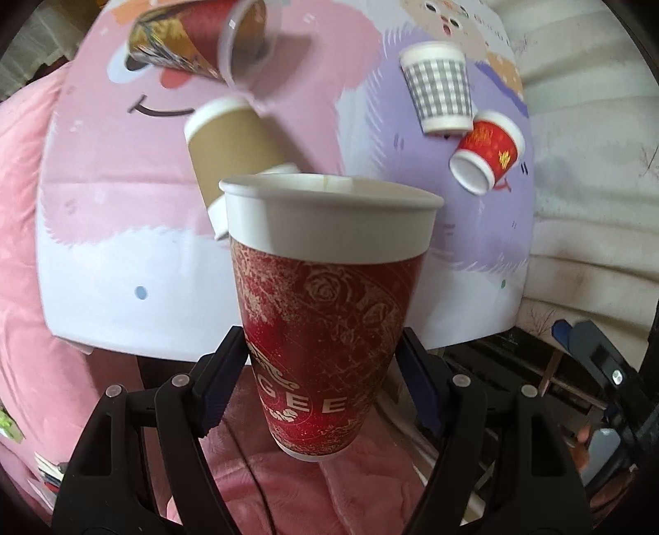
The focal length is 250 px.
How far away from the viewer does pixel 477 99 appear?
0.932ft

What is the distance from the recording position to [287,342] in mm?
99

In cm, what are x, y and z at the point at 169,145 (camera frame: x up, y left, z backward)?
(11.6, 15.4, -20.2)

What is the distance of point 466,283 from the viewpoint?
335 mm

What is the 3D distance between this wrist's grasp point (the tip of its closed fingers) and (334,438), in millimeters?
80

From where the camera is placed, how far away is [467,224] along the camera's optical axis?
1.025 ft

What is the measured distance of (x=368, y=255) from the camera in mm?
82

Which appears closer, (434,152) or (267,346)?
(267,346)

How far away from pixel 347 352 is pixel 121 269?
0.259 metres

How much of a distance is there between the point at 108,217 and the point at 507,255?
580mm

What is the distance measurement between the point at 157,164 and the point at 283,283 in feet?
0.717

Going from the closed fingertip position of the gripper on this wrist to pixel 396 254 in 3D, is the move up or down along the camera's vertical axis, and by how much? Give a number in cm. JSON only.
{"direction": "up", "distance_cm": 3.7}

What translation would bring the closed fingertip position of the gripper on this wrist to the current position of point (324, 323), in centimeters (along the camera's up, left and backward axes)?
(1.1, -0.1, 3.8)

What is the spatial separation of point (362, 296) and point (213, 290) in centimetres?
20.3

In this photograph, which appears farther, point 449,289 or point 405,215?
point 449,289

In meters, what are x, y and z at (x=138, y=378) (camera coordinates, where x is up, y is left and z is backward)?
(-0.407, 0.634, -0.625)

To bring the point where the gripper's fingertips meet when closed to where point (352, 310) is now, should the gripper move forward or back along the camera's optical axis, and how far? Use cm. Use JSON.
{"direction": "back", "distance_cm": 4.0}

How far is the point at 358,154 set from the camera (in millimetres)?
247

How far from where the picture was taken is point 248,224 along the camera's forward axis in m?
0.085

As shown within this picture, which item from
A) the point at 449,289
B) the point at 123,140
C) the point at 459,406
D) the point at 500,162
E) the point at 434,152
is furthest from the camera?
the point at 449,289

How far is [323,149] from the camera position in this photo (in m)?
0.237

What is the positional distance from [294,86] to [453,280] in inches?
12.54

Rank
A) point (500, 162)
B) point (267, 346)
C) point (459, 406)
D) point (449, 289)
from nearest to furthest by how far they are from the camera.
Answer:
point (459, 406) < point (267, 346) < point (500, 162) < point (449, 289)

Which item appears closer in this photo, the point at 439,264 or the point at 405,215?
the point at 405,215

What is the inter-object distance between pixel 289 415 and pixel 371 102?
11.76 inches

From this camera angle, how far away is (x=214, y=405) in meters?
0.086

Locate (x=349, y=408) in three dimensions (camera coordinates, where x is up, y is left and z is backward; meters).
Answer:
(-0.080, -0.014, -0.120)
